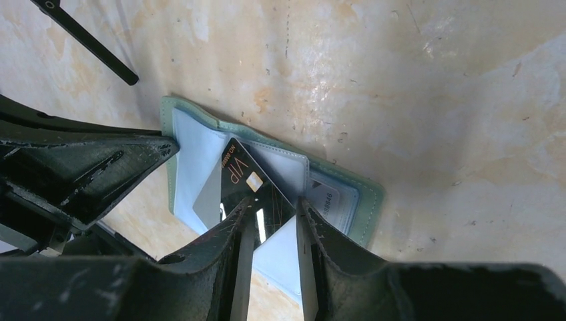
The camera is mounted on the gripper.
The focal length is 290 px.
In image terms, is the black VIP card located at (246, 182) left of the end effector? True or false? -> true
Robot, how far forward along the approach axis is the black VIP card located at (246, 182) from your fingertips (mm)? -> 17 millimeters forward.
